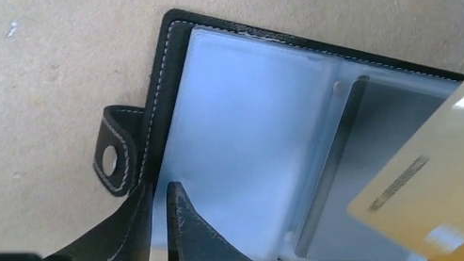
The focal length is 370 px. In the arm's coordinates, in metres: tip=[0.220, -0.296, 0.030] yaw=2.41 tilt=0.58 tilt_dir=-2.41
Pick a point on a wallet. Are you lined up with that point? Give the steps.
Wallet: at (274, 125)
Spot straight below the gripper: (159, 183)
Offset right in the picture ~ 0.048 m
Offset up in the picture ~ 0.024 m
Picture right, in the arm's axes = (cos(yaw), sin(yaw)) = (cos(2.41), sin(2.41)) = (-0.744, 0.668)
Picture up, in the arm's axes = (-sin(yaw), cos(yaw)) = (-0.668, -0.744)
Move = offset right * picture right + offset up * picture up = 0.048 * (-0.744, 0.668) + 0.024 * (-0.668, -0.744) = (-0.052, 0.014) m
Target = tip + move = (0.220, -0.296) + (-0.052, 0.014) = (0.168, -0.282) m
Distance to move = sqrt((-0.052)**2 + 0.014**2) = 0.054 m
Lined up (within 0.02 m)? 0.054 >= 0.02, so no
